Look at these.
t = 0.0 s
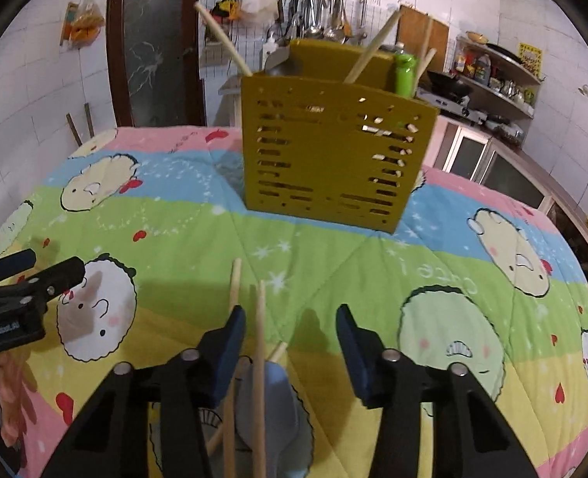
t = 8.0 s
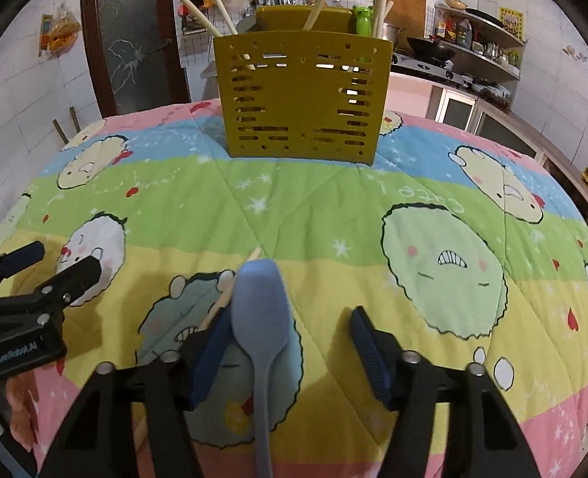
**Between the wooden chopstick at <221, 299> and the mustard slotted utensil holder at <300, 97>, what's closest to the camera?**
The wooden chopstick.

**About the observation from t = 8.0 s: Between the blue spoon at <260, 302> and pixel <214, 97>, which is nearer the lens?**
The blue spoon at <260, 302>.

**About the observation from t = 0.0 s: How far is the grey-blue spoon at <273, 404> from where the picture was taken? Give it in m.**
Approximately 0.108 m.

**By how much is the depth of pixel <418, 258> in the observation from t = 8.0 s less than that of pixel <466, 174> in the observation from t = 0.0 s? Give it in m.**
1.064 m.

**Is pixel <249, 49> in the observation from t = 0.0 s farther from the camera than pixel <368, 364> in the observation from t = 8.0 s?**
Yes.

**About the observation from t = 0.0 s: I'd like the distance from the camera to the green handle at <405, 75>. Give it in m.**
Approximately 0.170 m.

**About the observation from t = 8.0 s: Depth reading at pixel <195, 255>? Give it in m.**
Approximately 0.150 m.

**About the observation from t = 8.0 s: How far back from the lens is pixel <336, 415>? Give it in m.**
Approximately 0.089 m.

